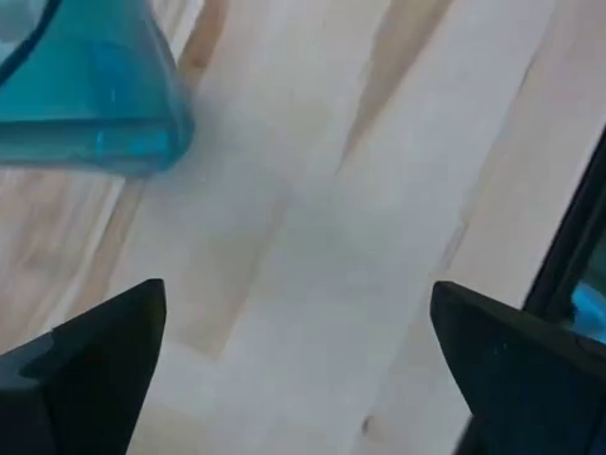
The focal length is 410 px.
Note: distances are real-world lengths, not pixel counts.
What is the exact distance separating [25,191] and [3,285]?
55 mm

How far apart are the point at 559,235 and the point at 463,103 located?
0.295ft

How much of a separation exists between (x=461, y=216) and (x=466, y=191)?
0.55 inches

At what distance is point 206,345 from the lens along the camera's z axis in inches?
8.82

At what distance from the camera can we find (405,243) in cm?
23.0

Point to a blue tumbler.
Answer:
[28,76]

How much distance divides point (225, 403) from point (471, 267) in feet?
0.513

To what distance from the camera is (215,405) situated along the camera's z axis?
0.225 m

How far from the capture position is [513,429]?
3.18 inches

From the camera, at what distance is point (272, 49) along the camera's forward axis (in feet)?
0.733

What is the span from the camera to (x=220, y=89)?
222 mm

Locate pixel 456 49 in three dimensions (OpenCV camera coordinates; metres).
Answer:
(0.083, -0.096, 0.229)

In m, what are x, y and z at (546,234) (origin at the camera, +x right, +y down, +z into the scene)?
(0.133, 0.004, 0.234)

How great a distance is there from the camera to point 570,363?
6.8 cm

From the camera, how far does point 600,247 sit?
236 millimetres
